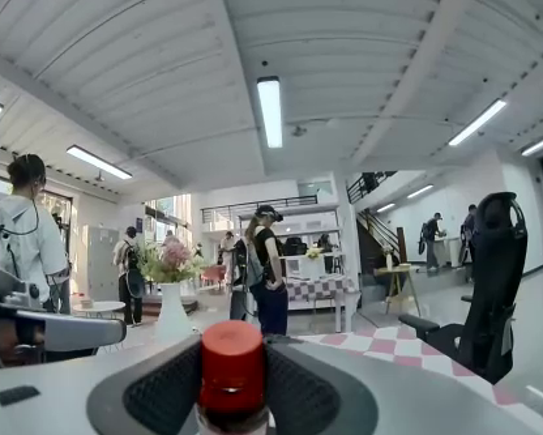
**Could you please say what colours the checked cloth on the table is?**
Pink and white

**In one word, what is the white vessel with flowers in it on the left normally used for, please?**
Decoration

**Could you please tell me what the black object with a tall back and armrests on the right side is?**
It is an office chair.

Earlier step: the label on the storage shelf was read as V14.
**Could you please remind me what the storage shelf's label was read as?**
V14

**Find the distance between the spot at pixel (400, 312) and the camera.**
about 269 cm

